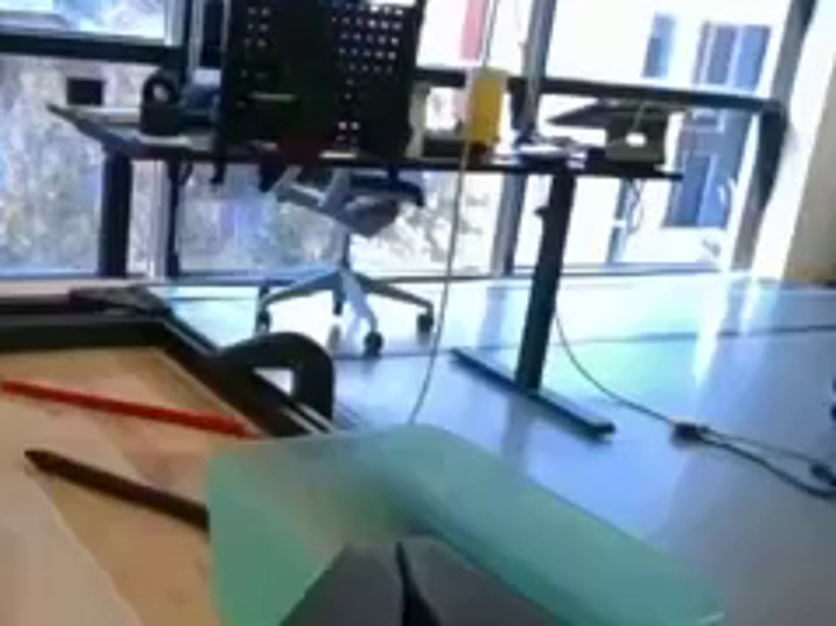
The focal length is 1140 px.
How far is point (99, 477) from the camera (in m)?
0.589
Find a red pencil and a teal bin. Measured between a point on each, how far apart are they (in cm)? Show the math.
Red pencil: at (8, 386), depth ≈ 70.7 cm
Teal bin: at (334, 480), depth ≈ 51.3 cm
Offset in the image plane ≈ 20.1 cm
Depth offset = 70.7 - 51.3 = 19.4 cm
Distance = √(offset in the image plane² + depth offset²) = √(20.1² + 19.4²) = 27.9 cm
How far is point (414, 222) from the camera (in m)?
4.321
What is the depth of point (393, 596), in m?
0.090
